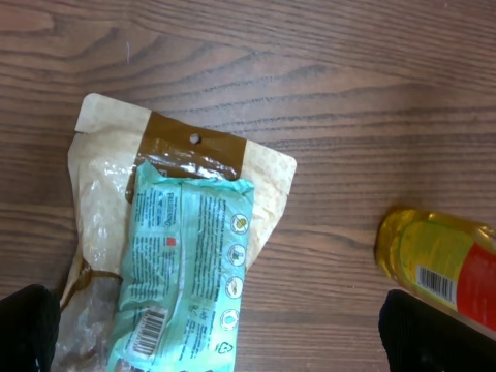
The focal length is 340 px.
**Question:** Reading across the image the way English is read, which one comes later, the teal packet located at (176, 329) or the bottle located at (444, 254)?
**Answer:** the bottle

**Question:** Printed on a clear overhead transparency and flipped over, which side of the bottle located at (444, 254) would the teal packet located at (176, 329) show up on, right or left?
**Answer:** right

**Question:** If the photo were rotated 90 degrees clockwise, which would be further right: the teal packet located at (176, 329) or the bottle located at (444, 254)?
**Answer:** the bottle

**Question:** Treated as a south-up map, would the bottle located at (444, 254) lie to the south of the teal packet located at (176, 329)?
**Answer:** yes

